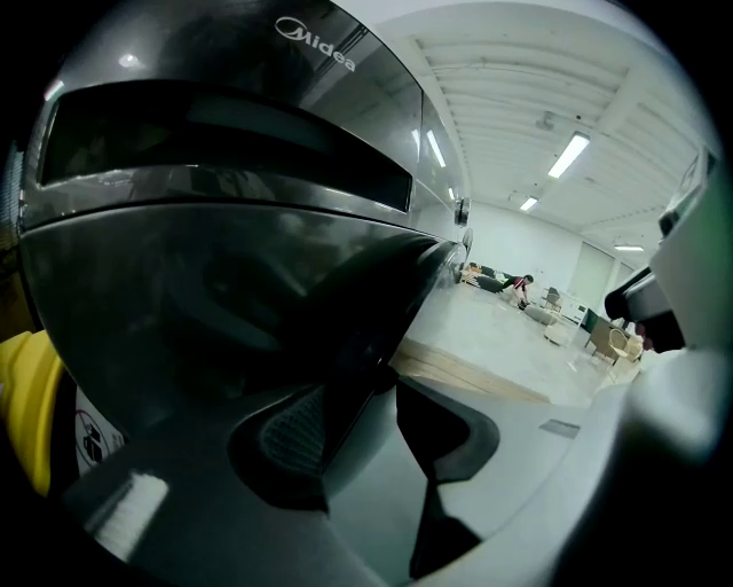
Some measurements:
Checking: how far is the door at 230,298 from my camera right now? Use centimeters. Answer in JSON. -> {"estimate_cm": 5.4}
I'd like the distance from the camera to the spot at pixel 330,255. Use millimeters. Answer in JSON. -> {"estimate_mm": 84}
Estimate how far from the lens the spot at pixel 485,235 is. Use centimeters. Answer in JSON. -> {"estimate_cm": 457.8}
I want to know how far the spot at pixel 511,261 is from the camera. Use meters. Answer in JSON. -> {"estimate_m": 4.256}
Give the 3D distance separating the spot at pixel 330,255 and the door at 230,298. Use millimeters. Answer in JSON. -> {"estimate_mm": 48}
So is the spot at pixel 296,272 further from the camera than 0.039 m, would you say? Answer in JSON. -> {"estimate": true}
